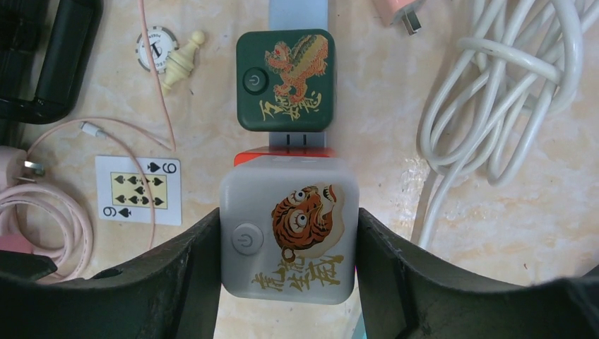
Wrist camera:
(1) If depth keying removed only the more distant of the card located at (123, 200) and the green cube located at (285, 58), would the green cube located at (285, 58) disappear from the picture?
Solution: no
(2) Suppose something hits the card located at (123, 200) on the side opposite the green cube located at (285, 58). Does the card located at (123, 200) move left or right in the image?
Solution: right
(3) Would turning the camera to the right make the card located at (123, 200) drift toward the edge of the frame?
Solution: yes
